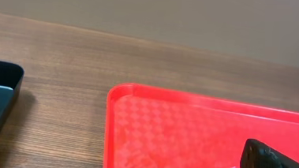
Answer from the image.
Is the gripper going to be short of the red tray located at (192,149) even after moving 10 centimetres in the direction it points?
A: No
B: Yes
B

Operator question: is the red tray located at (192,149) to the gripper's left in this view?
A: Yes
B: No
B

